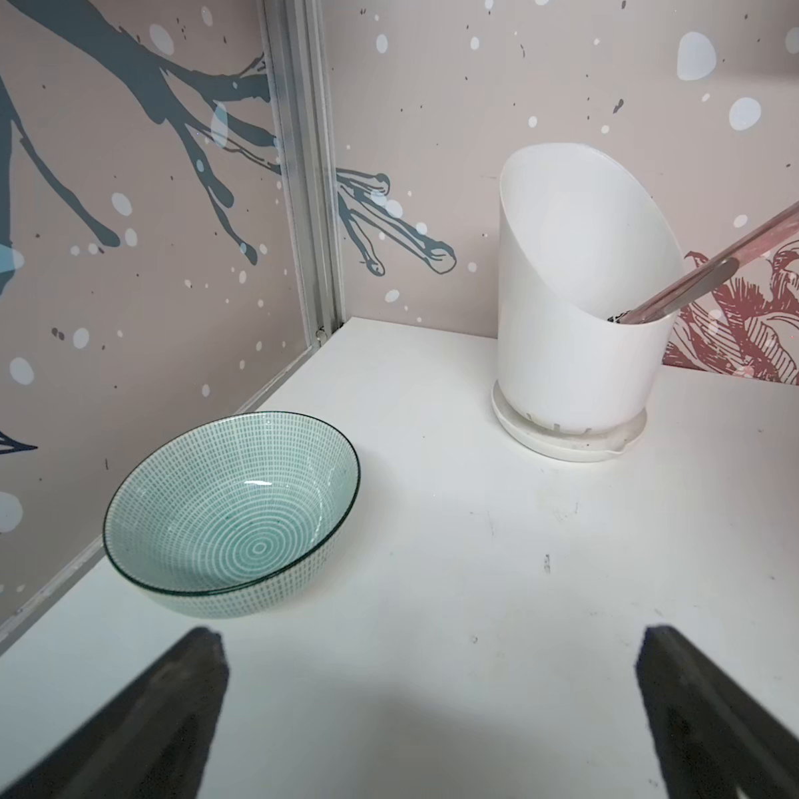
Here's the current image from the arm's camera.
Which way should I jog the tool to line it up with the green bowl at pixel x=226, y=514, left or right? Reply in plain English.
Going by the photo, left.
How far is the white cup from the end effector fingertips? Reply in plain English.
About 30.3 centimetres straight-line.
how much further does the gripper need to advance to be level with the green bowl
Reply in plain English.
It's 13.1 centimetres.
